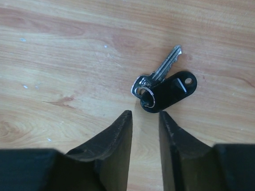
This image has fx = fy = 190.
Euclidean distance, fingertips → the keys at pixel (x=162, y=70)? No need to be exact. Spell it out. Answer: Thirty-nine millimetres.
